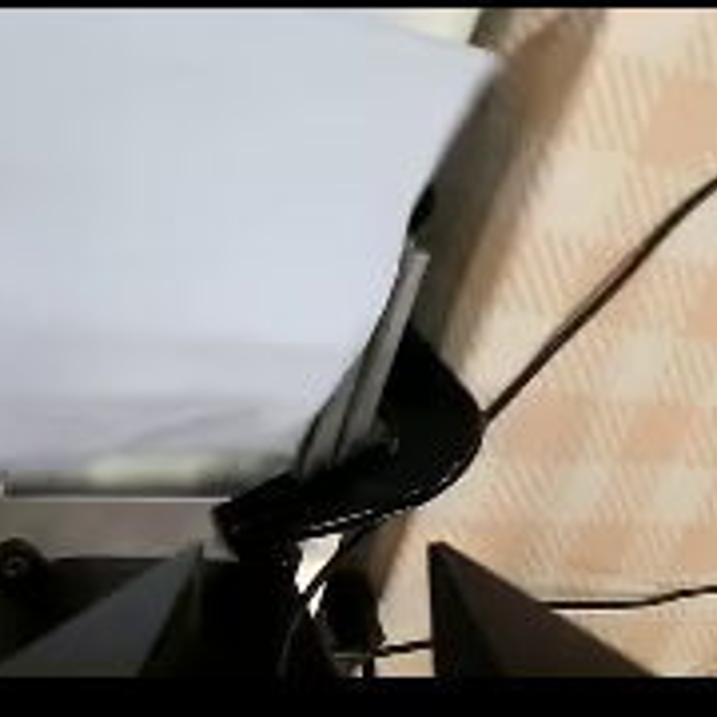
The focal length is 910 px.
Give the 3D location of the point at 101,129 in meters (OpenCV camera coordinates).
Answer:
(-0.088, -0.078, 0.310)

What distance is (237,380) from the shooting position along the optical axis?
1.224 ft

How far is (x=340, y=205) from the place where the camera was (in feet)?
1.18

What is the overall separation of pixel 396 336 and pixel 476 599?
239 millimetres

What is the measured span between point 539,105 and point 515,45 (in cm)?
2.6

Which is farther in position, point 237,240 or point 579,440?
point 579,440

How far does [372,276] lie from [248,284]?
0.05 meters

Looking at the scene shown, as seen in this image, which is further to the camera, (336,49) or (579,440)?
(579,440)

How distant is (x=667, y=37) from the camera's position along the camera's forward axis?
0.40 m

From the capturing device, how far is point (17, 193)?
12.08 inches

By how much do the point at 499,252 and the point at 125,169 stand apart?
0.17 meters

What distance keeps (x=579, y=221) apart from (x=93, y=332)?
22.0 cm

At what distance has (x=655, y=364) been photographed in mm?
477

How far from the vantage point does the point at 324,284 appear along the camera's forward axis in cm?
37.0

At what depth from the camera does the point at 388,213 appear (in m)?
0.37

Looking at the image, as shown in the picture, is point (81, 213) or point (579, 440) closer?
point (81, 213)

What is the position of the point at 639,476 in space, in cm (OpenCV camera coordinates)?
(15.3, 6.5, 50.7)

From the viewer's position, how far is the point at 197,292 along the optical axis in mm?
349

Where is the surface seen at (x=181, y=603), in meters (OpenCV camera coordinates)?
(-0.033, 0.045, 0.166)

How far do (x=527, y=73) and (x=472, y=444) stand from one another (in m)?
0.16

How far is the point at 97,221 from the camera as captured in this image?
0.32 metres
